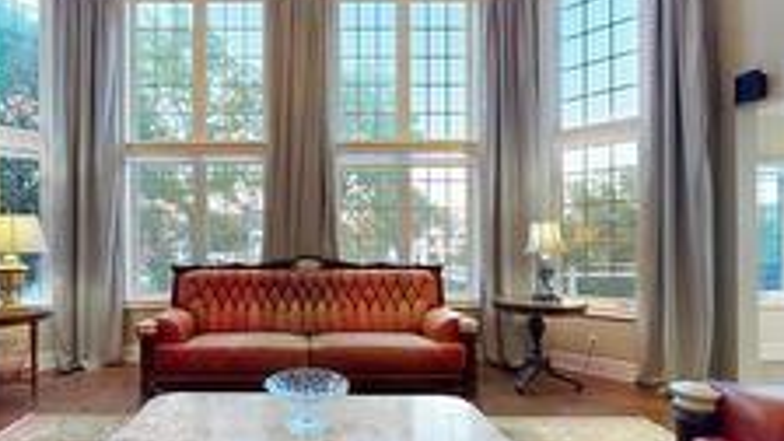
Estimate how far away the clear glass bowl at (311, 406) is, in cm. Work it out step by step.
Opposite edges: (264, 389), (350, 389)
Actual size ≈ 34.8 cm
Apparent size = 350 - 264 = 86 px
Focal length ≈ 740 px
Distance = focal length · actual size / apparent size = 740 · 34.8 / 86 = 299.4 cm
